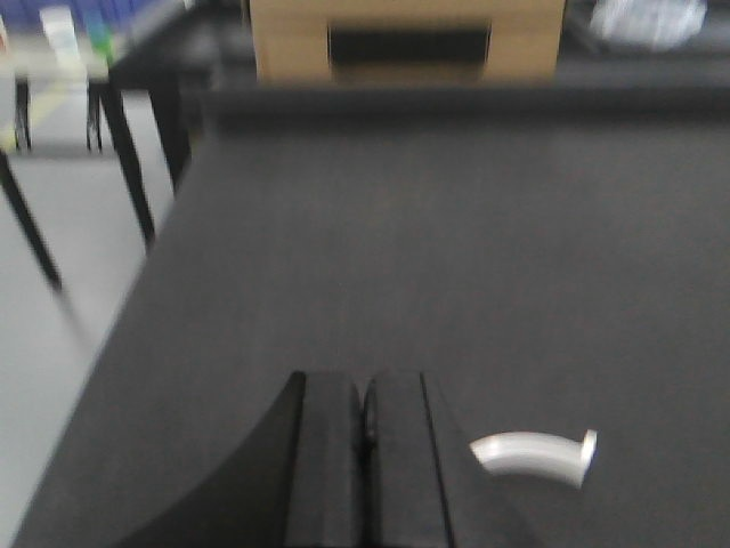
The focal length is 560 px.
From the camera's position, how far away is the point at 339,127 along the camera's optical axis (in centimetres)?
90.3

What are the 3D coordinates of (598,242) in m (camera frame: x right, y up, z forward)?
(0.281, 0.008, 0.649)

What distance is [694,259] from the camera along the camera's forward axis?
624 mm

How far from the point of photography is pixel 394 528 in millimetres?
72

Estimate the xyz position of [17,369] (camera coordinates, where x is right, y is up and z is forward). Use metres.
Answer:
(-1.019, -0.366, 1.730)

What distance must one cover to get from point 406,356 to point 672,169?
1.680 ft

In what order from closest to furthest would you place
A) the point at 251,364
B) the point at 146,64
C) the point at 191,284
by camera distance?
the point at 251,364 → the point at 191,284 → the point at 146,64

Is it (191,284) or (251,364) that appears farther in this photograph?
(191,284)

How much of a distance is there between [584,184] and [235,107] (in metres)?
0.522

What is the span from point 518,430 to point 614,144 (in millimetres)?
549

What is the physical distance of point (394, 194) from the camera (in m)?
0.734

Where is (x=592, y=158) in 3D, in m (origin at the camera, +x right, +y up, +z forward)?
(0.341, 0.130, 0.806)

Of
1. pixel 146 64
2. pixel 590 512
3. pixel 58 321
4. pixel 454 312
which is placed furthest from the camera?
pixel 58 321

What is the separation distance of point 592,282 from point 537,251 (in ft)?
0.224

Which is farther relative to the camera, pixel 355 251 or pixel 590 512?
pixel 355 251

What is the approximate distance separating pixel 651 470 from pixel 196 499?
45.0 centimetres

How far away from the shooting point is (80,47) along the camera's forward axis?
1296 millimetres

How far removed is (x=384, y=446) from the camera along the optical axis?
0.281 ft

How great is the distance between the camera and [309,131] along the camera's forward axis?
0.890 meters

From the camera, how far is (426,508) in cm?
7.4

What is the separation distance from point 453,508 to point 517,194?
2.278ft

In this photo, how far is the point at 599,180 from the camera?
755mm

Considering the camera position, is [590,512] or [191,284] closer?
[590,512]
